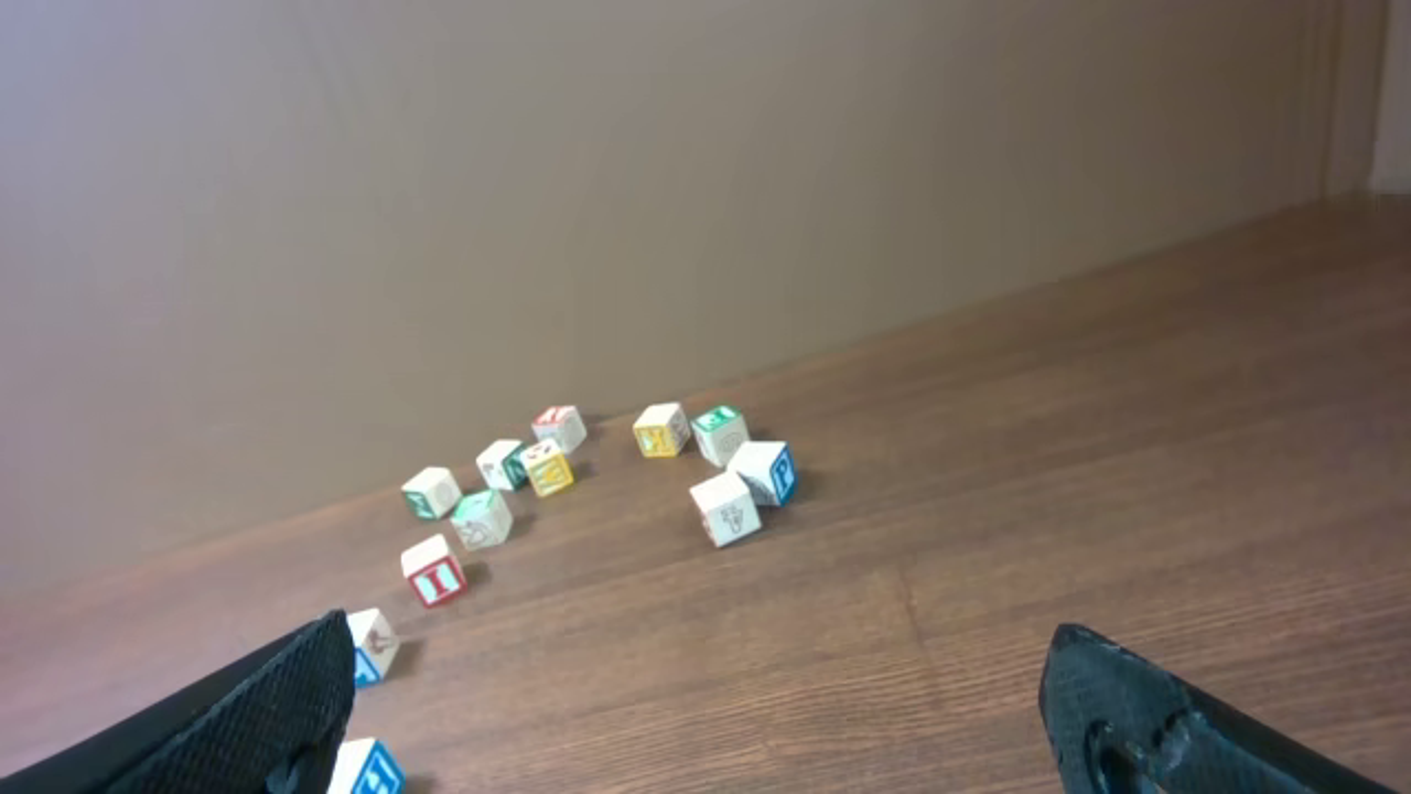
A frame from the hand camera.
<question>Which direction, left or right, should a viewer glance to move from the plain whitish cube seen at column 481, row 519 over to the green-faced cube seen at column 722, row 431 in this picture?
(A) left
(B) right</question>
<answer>B</answer>
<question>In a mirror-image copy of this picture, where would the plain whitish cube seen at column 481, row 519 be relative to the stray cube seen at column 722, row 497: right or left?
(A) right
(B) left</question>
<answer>A</answer>
